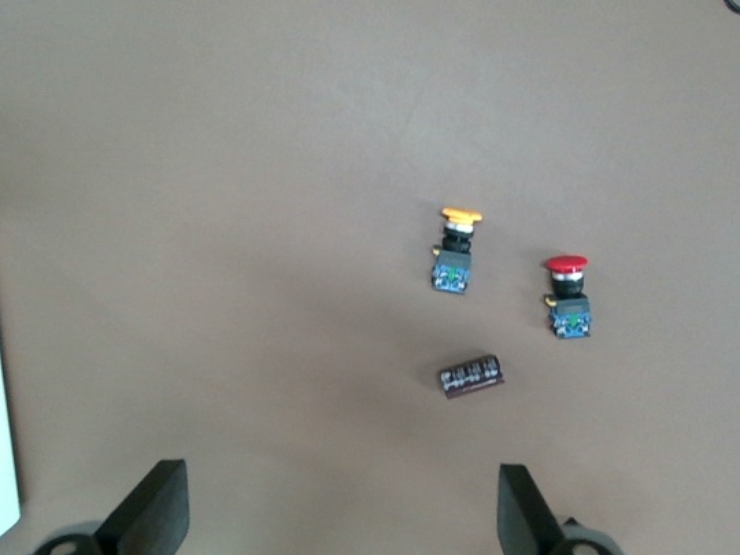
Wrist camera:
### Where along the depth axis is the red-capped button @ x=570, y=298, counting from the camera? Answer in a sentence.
The distance between the camera and the red-capped button @ x=570, y=298 comes out to 50.6 centimetres.

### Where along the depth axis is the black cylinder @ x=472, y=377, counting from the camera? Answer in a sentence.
The distance between the camera and the black cylinder @ x=472, y=377 comes out to 53.0 centimetres.

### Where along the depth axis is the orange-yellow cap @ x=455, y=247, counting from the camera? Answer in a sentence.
The distance between the camera and the orange-yellow cap @ x=455, y=247 comes out to 50.8 centimetres.

